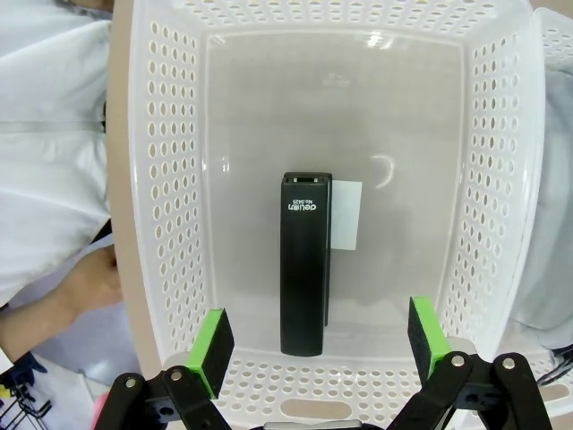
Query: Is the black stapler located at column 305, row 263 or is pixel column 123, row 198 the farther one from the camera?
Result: pixel column 123, row 198
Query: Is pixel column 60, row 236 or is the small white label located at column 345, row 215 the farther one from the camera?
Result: pixel column 60, row 236
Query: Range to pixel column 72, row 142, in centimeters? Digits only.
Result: 25.7
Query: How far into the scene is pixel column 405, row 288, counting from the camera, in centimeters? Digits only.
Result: 23.7
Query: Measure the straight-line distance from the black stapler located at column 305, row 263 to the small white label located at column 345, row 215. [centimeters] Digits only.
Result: 5.4
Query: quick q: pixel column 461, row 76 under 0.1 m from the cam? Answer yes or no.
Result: No.
